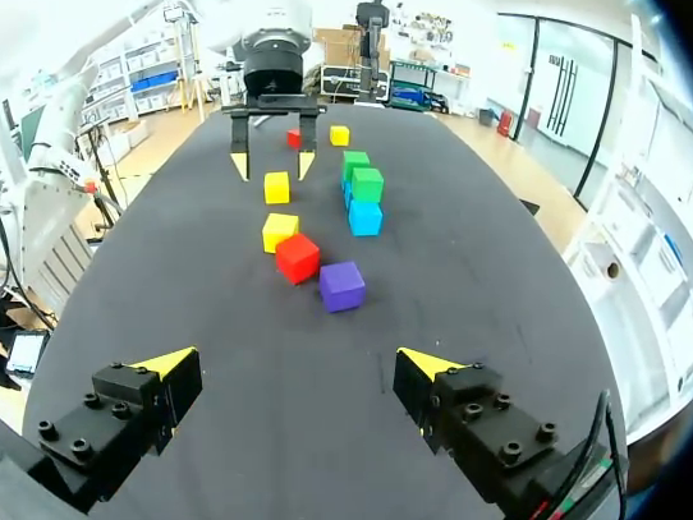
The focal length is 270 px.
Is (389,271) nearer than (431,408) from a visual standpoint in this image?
No

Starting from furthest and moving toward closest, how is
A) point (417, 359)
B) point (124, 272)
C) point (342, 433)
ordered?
point (124, 272)
point (342, 433)
point (417, 359)

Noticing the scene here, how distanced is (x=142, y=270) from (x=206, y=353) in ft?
0.442

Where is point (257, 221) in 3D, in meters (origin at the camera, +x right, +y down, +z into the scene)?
(-0.105, -0.046, 0.308)

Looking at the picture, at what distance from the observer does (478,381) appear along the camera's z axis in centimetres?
7.0

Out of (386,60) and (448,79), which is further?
(448,79)

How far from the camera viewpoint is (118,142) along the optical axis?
1932 mm

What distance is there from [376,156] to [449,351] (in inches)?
14.53

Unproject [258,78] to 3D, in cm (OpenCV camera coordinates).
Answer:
(-8.7, -19.7, 23.1)

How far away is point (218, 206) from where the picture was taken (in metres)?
0.322

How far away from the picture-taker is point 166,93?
10.023ft

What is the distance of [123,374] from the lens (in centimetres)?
5.5

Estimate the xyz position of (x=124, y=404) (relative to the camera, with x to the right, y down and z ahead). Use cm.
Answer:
(-6.0, 4.1, 4.8)

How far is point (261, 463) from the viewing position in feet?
0.452

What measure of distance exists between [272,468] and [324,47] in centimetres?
425.9

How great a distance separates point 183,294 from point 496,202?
478 millimetres

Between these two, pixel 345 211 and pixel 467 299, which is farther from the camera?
pixel 345 211

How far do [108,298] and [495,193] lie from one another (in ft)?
1.964

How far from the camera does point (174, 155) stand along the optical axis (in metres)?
0.428

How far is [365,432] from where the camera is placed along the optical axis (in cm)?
16.4

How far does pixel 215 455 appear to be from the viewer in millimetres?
134

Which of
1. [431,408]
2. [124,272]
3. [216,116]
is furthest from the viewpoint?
[216,116]

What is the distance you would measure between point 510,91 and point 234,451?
565.6 cm
